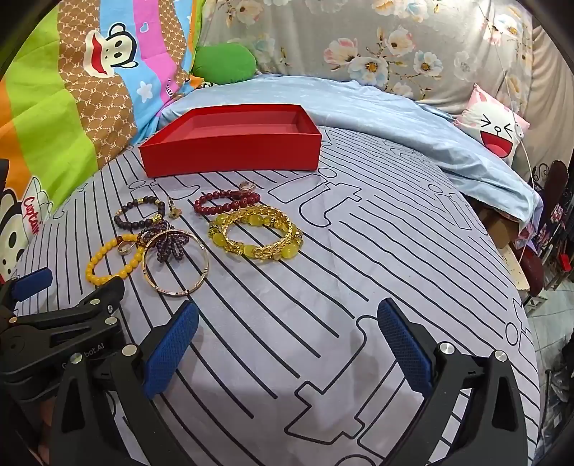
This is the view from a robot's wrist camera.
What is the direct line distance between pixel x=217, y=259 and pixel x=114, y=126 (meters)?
roughly 0.421 meters
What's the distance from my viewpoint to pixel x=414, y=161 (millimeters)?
The camera is 360 millimeters from pixel x=414, y=161.
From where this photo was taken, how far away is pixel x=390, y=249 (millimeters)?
About 188 millimeters from the camera.
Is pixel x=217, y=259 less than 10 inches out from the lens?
Yep.
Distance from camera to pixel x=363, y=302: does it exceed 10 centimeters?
Yep.
